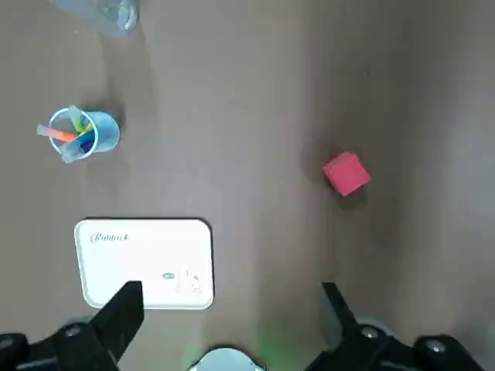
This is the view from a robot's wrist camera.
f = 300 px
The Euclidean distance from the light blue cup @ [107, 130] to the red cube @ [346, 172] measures 46.3 centimeters.
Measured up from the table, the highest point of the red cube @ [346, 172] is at 6.7 centimeters.
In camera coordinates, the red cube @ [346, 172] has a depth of 56.0 centimeters.
